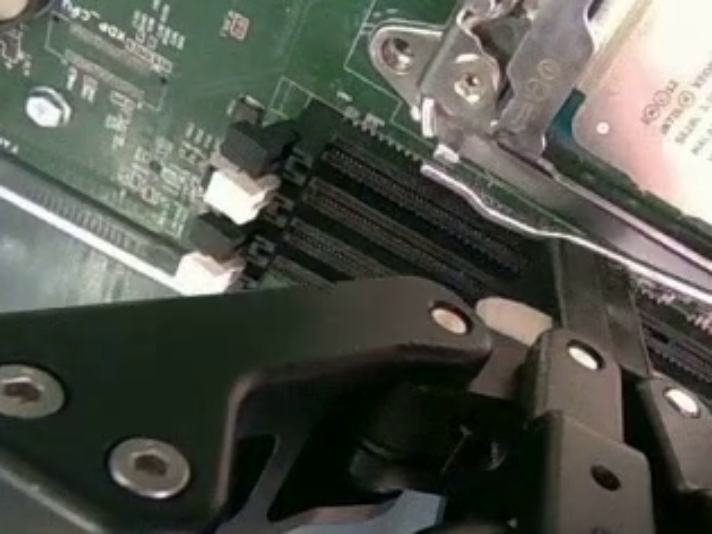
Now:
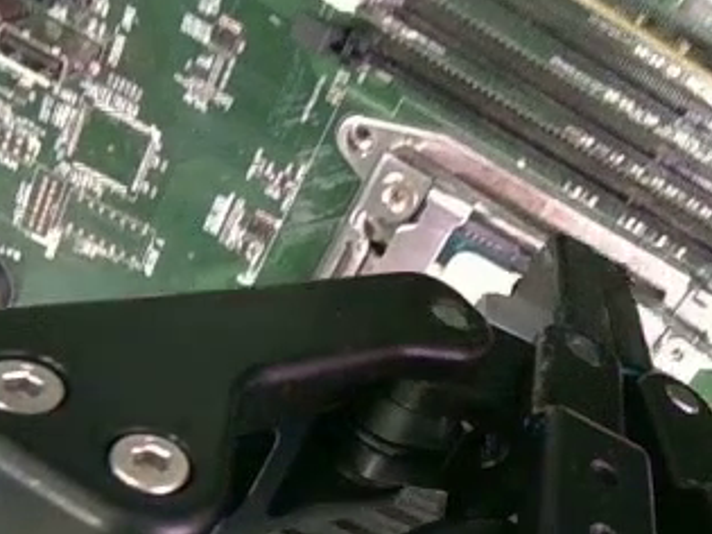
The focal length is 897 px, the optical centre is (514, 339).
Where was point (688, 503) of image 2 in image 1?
on the gripper
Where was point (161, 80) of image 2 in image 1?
out of view
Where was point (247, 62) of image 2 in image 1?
out of view
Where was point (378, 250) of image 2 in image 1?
out of view
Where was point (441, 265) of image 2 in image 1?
out of view
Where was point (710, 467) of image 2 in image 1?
on the gripper
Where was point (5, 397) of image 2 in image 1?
on the gripper
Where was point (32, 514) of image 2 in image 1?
on the gripper
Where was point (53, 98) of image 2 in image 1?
out of view
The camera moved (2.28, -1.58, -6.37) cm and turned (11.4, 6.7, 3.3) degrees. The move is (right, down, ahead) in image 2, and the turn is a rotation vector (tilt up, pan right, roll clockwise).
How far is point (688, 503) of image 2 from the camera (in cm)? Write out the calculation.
Match in image 1: it moves with the camera, so can't triangulate
Depth ~ 10.2 cm
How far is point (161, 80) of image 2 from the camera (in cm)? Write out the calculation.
Match in image 1: out of view, so can't triangulate
Depth ~ 18.5 cm
